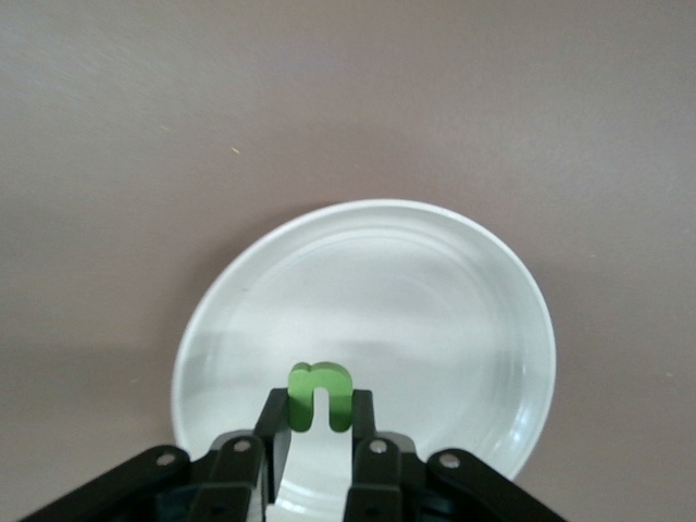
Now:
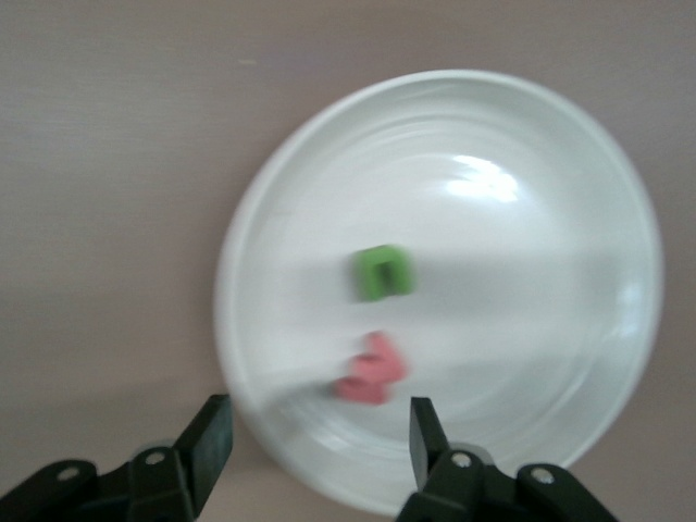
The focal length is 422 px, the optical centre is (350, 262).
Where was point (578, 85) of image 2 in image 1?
[528, 213]
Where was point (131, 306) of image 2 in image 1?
[103, 345]
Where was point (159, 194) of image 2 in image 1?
[145, 252]
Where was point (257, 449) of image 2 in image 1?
hidden
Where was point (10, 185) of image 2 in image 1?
[8, 225]
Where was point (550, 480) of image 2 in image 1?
on the gripper
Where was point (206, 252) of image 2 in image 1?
[179, 308]
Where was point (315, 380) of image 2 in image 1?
hidden
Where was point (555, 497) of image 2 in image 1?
on the gripper
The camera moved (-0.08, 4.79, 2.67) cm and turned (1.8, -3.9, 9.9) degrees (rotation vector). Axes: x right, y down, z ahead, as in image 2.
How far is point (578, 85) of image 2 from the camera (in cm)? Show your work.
In image 1: (528, 213)
Lens distortion: small
With the camera's turn undone = (528, 213) rotated by (-1.8, 3.9, -9.9) degrees = (551, 192)
Shift in y = 192 − 85 = 107 px
Pixels from centre = 192 − 262 = -70 px
Depth = (focal length × move down − pixels from centre × move ahead) ÷ shift = (422 × 4.79 − (-70) × 2.67) ÷ 107 = (2021.38 − (-186.9)) ÷ 107 = 2208.28 ÷ 107 = 20.6 cm
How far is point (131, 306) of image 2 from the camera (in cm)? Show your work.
In image 1: (103, 345)
Lens distortion: small
With the camera's turn undone = (103, 345) rotated by (-1.8, 3.9, -9.9) degrees = (157, 393)
Shift in y = 393 − 306 = 87 px
Pixels from centre = 393 − 262 = 131 px
Depth = (focal length × move down − pixels from centre × move ahead) ÷ shift = (422 × 4.79 − 131 × 2.67) ÷ 87 = (2021.38 − 349.77) ÷ 87 = 1671.61 ÷ 87 = 19.2 cm
